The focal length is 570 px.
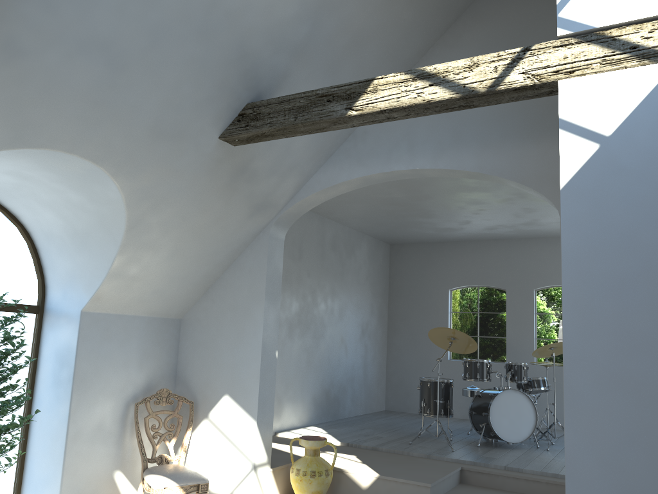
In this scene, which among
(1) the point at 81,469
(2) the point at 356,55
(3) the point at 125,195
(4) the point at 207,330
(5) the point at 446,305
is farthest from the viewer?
(5) the point at 446,305

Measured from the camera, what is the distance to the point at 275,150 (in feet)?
15.4

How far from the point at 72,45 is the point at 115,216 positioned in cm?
151

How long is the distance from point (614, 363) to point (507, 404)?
438cm

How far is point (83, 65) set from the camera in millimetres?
3187

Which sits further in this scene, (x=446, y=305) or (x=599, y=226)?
(x=446, y=305)

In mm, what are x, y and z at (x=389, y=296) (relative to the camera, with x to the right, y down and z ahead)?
(1095, 887, 10279)

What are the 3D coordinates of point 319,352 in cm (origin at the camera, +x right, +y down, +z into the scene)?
(-14, 149, 809)

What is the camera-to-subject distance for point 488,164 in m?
4.45

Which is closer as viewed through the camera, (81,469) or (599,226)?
(599,226)

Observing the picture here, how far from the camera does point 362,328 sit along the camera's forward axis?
931cm

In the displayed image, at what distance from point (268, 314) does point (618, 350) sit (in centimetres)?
328

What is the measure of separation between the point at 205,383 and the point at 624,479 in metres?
3.85

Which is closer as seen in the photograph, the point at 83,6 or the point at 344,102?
the point at 83,6

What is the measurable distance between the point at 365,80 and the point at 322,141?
1.35 metres

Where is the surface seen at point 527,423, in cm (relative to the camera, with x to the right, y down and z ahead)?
(236, 210, 678)

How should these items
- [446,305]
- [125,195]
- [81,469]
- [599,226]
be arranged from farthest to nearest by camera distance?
[446,305], [81,469], [125,195], [599,226]

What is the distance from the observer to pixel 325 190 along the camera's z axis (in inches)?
205

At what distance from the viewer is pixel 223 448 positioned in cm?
525

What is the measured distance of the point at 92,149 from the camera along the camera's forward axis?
363cm

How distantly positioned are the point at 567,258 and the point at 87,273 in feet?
12.2

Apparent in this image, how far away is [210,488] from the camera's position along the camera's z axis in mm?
5246

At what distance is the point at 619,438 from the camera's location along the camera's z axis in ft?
8.61
